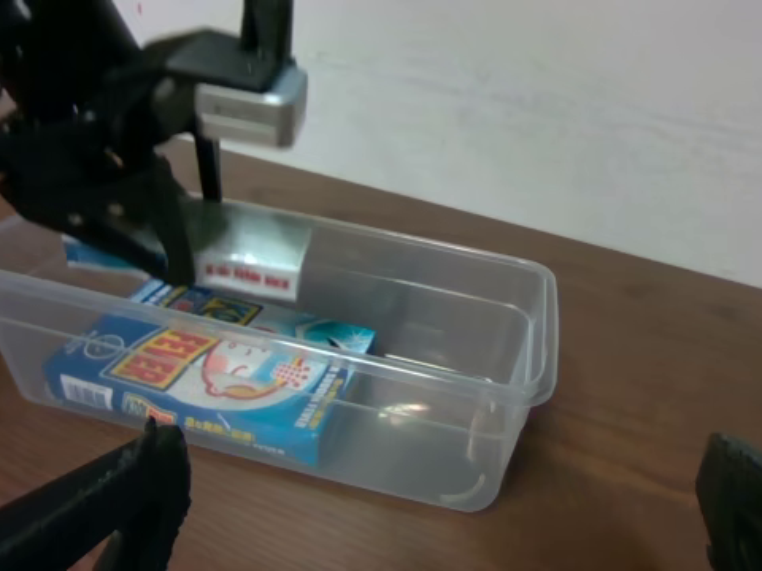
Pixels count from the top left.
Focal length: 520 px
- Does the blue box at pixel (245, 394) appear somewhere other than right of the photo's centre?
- yes
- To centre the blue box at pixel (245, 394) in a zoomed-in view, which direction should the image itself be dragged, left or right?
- right
